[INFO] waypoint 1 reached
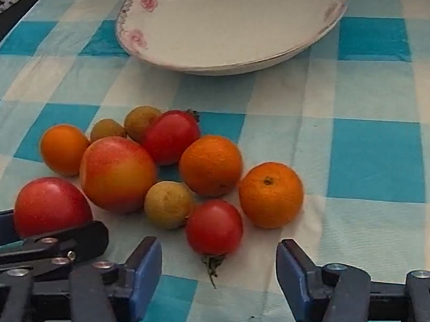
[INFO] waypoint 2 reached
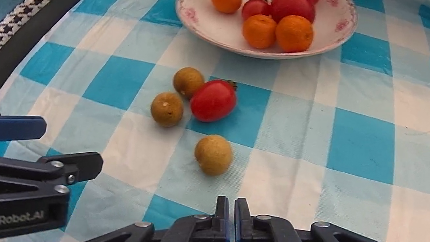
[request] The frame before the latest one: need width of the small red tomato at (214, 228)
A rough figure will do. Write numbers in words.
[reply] three centimetres
